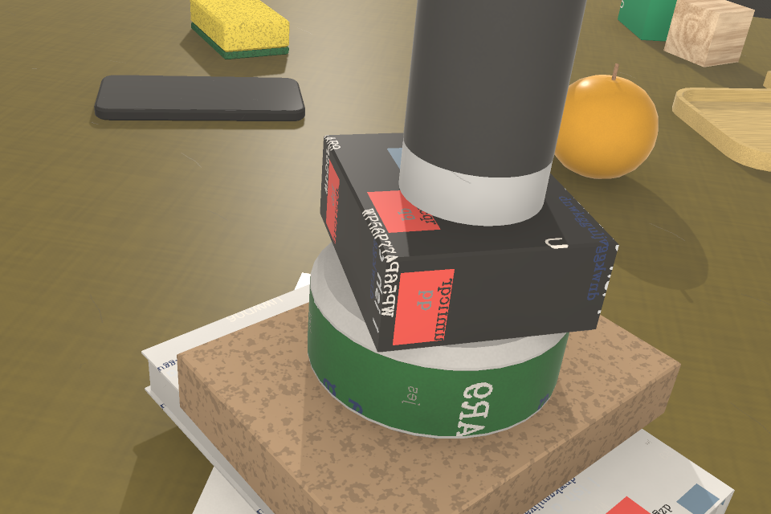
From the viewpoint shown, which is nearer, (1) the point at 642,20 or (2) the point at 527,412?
(2) the point at 527,412

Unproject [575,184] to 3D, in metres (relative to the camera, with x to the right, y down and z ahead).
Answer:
(0.124, -0.047, 0.534)

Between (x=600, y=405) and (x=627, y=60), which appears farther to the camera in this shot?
(x=627, y=60)

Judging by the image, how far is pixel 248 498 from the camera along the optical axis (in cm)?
27.7

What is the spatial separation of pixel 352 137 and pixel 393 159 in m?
0.020

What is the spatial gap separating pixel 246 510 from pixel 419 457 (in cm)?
7.1

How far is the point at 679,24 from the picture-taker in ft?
2.588

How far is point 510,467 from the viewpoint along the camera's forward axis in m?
0.241

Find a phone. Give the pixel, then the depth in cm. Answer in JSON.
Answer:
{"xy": [198, 99], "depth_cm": 58.1}

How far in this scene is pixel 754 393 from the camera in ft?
1.200

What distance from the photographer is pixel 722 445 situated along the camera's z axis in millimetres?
335

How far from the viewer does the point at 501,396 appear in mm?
239

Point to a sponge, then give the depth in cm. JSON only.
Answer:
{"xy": [240, 27], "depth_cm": 67.1}

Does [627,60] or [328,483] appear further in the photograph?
[627,60]

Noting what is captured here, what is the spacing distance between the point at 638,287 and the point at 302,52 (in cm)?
39.8

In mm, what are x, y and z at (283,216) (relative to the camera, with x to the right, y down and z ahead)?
(-58, -23, 465)

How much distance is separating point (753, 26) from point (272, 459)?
0.881 meters

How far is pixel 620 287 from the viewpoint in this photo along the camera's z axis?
1.414ft

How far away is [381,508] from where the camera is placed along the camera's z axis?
22.4cm
